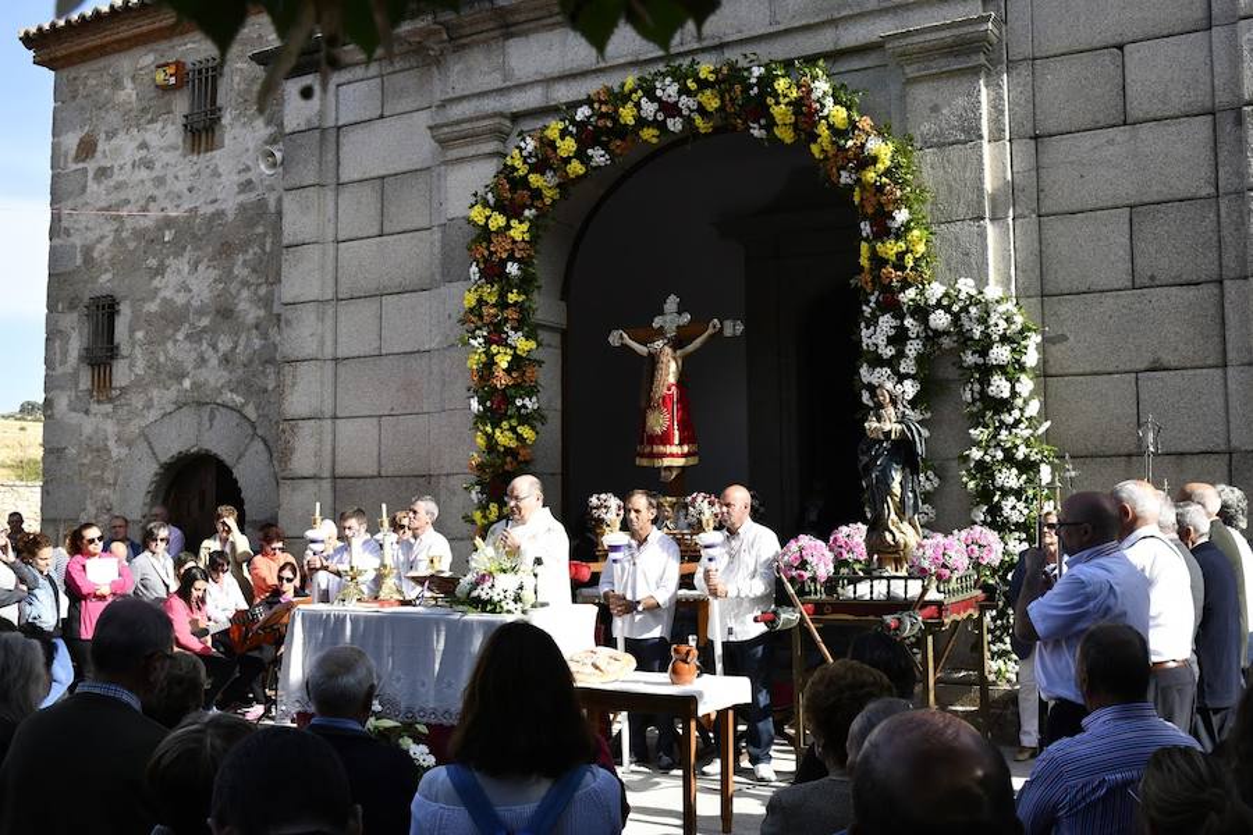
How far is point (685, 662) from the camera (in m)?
6.781
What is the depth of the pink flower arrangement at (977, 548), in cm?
878.9
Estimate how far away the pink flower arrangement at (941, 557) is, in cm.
840.6
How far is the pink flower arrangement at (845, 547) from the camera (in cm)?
910.2
